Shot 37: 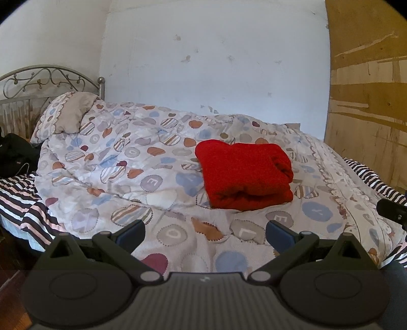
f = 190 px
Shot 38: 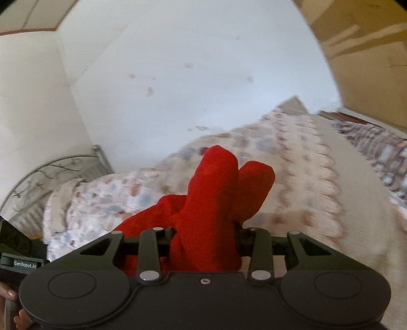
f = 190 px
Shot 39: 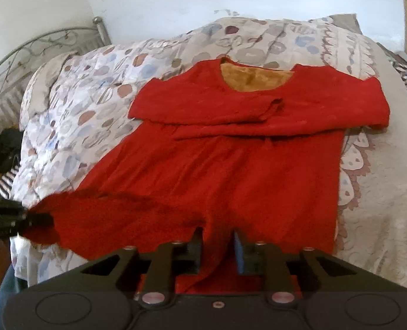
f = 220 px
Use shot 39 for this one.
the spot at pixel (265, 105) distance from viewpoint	292 mm
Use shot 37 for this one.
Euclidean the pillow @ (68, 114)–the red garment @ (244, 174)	854 mm
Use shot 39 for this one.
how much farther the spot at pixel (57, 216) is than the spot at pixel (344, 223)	74 mm
